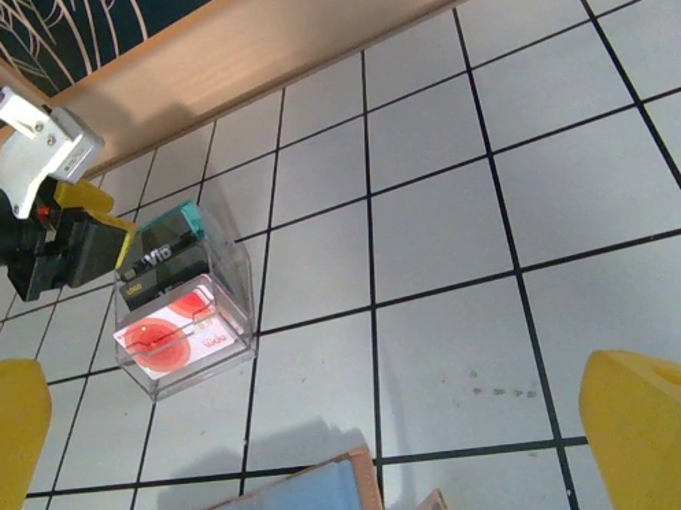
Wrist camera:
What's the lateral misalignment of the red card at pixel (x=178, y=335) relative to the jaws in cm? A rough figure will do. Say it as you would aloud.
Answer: left by ten centimetres
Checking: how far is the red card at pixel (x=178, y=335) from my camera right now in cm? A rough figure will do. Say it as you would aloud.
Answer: forty-two centimetres
